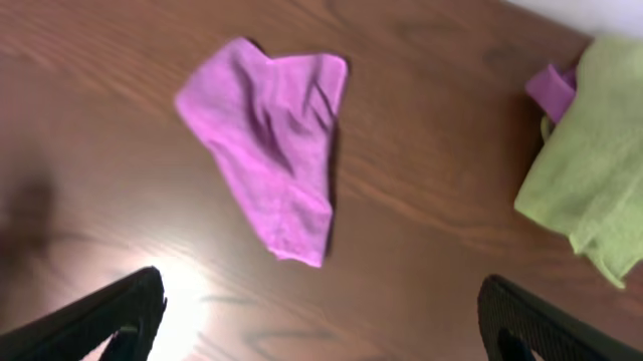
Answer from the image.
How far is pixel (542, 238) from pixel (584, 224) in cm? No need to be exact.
6 cm
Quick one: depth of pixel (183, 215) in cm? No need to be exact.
44 cm
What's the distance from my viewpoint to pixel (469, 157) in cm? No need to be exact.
45 cm
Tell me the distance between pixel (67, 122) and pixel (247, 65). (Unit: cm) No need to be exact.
26 cm
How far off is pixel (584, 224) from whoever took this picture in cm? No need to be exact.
40 cm
